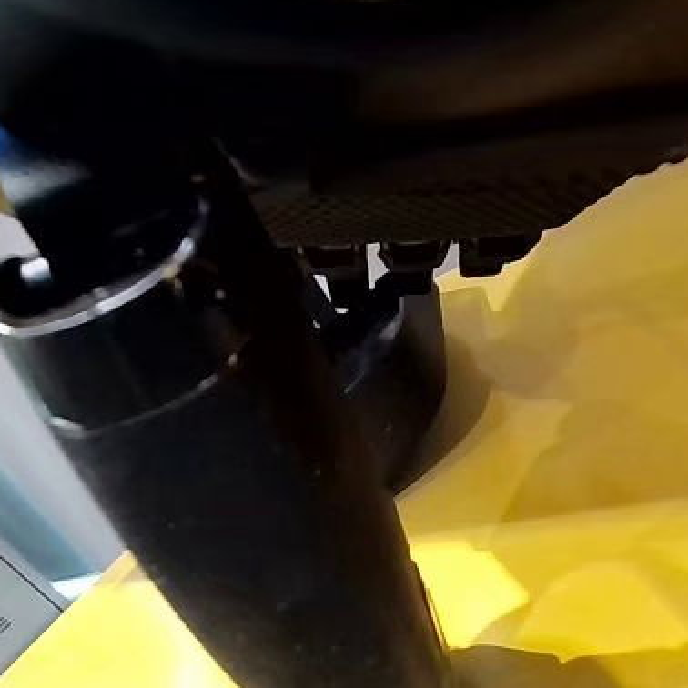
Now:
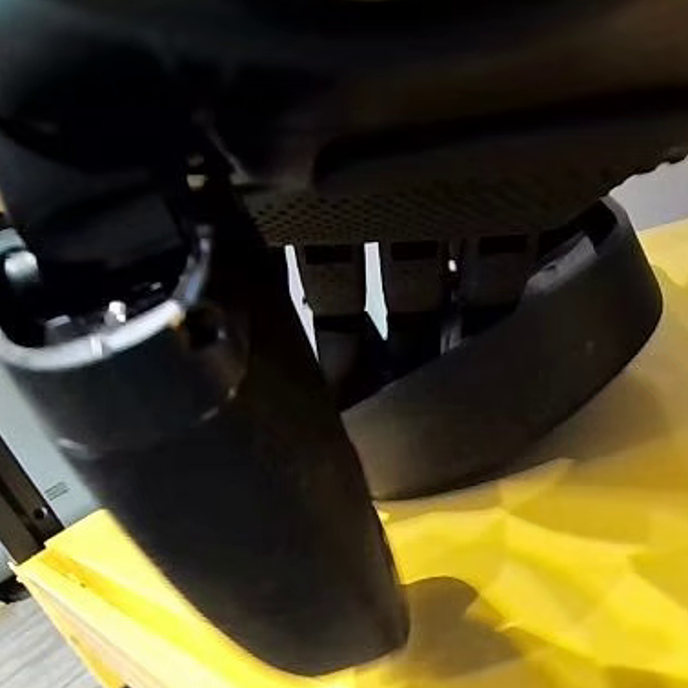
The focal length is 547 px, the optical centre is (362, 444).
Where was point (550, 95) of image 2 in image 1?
on the gripper
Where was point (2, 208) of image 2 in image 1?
on the gripper
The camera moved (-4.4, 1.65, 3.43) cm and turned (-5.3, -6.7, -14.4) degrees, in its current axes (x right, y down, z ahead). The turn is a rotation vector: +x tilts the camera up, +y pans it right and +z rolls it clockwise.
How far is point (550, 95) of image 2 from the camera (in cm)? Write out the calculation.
In image 1: it moves with the camera, so can't triangulate
Estimated depth ≈ 4.7 cm
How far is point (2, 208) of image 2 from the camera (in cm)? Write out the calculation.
In image 1: it moves with the camera, so can't triangulate
Estimated depth ≈ 5.0 cm
